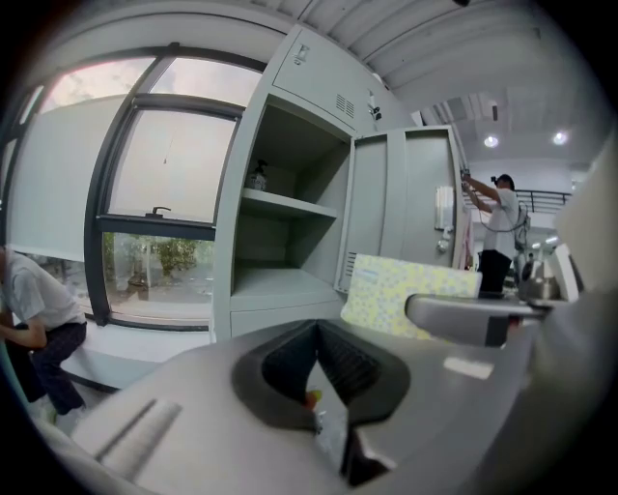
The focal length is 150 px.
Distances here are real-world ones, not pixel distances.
The spot at (x=370, y=165) and the spot at (x=205, y=201) sit about 35.6 in from each other.
The spot at (x=247, y=315) and the spot at (x=258, y=323) sit about 1.1 in from each other.
The spot at (x=266, y=122) and the spot at (x=237, y=217) sit about 11.9 in from each other.
In terms of distance to the camera, between the spot at (x=205, y=201) and the spot at (x=237, y=217) the larger belongs to the spot at (x=205, y=201).
Depth comparison of the spot at (x=258, y=323) and the spot at (x=297, y=270): the farther is the spot at (x=297, y=270).
The camera is separated from the spot at (x=247, y=315) by 9.8 in.
In camera coordinates, the spot at (x=266, y=122) has a depth of 12.5 in.
The spot at (x=370, y=165) lies at roughly 12.8 in from the camera.
